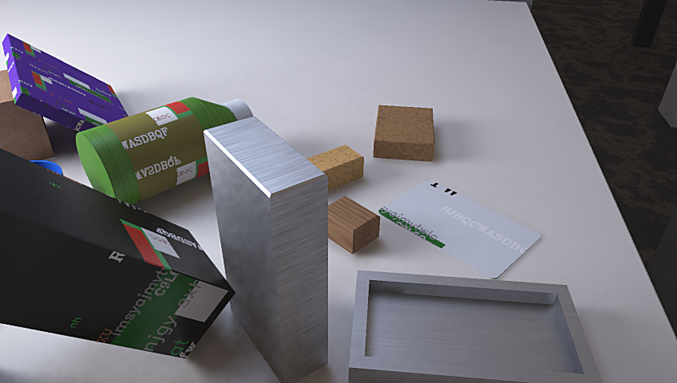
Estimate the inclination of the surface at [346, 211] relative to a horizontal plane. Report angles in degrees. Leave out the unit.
0
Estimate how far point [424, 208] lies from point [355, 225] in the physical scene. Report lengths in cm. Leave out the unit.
6.2
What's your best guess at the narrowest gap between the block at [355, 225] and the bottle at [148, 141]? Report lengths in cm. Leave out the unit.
8.5
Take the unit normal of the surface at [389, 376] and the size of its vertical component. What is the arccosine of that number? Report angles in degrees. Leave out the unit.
90
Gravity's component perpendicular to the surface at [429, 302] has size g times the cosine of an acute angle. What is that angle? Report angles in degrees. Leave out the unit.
0
